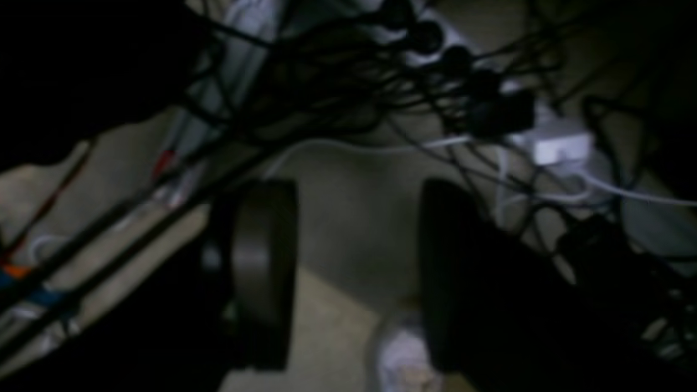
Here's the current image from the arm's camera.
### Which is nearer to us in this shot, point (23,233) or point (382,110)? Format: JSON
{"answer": "point (382,110)"}

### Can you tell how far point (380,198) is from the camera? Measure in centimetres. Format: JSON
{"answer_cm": 73.3}

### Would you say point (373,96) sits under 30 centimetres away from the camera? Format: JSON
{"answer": false}

